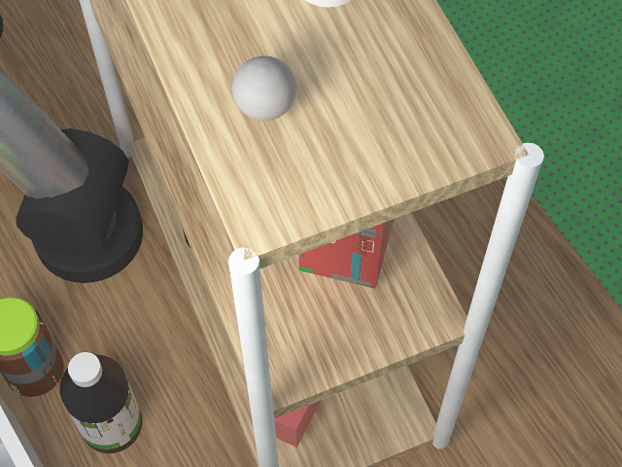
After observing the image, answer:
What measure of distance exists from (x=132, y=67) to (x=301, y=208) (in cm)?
44.4

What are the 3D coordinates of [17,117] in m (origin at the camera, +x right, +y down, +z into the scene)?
(-0.283, -0.112, 1.090)

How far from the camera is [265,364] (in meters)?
0.80

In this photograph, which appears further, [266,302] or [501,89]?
[501,89]

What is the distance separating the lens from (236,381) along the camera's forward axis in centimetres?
121.1

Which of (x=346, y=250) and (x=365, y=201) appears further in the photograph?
(x=346, y=250)

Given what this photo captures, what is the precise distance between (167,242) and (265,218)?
0.63 metres

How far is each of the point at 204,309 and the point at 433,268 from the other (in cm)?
36.4

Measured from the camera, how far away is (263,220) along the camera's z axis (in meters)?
0.68

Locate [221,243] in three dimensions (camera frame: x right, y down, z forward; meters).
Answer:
(-0.078, 0.009, 0.981)

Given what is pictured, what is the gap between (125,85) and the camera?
41.75 inches

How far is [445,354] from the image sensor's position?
1245 millimetres

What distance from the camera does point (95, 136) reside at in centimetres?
121.1

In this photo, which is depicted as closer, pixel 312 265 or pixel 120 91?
pixel 312 265

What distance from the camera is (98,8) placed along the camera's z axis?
110.4cm

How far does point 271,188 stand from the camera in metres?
0.69

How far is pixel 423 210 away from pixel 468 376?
354 mm

